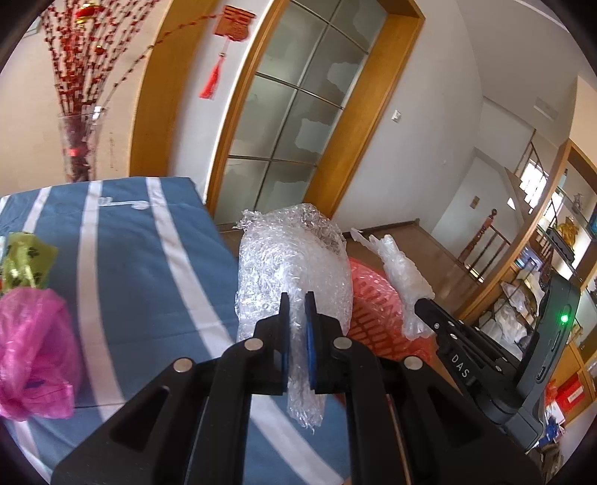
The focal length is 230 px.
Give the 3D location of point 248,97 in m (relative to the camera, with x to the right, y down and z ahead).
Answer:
(-0.258, -0.779, 1.026)

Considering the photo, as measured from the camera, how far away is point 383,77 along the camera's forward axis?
1150 mm

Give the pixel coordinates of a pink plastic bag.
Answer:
(34, 351)

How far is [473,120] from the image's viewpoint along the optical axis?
8.367 ft

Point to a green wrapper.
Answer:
(26, 261)

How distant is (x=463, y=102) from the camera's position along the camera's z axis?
193.5 cm

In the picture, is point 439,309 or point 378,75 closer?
point 439,309

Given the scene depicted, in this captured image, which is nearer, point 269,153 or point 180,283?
point 180,283

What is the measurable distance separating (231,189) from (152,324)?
1.300 meters

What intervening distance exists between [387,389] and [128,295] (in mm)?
258

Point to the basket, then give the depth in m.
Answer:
(373, 310), 0.456 m

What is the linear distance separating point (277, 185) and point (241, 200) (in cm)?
28.7

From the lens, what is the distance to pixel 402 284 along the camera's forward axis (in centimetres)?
21.5

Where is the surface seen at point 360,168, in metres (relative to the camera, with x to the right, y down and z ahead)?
(0.466, -0.556, 1.572)

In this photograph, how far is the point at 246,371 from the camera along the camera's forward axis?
0.061m

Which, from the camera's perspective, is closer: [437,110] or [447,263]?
[437,110]

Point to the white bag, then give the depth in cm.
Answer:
(403, 272), 21.8 cm

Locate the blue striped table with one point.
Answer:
[123,243]

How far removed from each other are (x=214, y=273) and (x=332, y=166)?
1.482m

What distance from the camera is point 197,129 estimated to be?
2.409 feet

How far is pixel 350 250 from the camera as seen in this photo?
2016mm

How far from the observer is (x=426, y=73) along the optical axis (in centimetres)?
123.5
